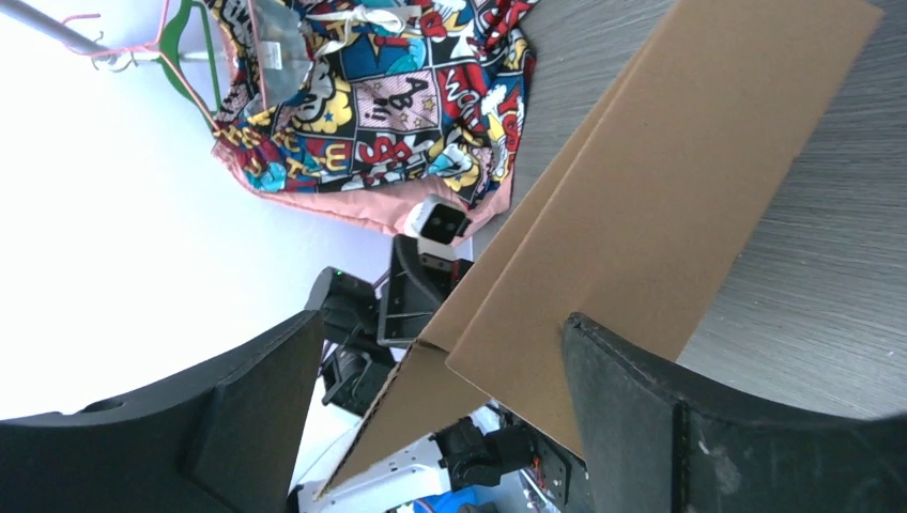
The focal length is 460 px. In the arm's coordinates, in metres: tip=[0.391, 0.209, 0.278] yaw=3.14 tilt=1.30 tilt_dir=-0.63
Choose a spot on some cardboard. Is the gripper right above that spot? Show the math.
Cardboard: pixel (618, 243)
Spot straight below the gripper: (482, 312)
Gap right in the picture ≈ 0.012 m
Gap up in the picture ≈ 0.023 m
Picture right, in the arm's axes = (cos(yaw), sin(yaw)) = (cos(3.14), sin(3.14)) = (-1.000, 0.002)
Picture up, in the arm's axes = (-sin(yaw), cos(yaw)) = (-0.002, -1.000)
Move = gap right · picture right + gap up · picture up = 0.012 · (-1.000, 0.002) + 0.023 · (-0.002, -1.000) = (-0.012, -0.023) m
New position = tip + move = (0.391, 0.209) + (-0.012, -0.023) = (0.379, 0.186) m
Length of the move = √((-0.012)² + (-0.023)²) = 0.026 m
Lined up (within 0.02 m)? 0.026 ≥ 0.02, so no
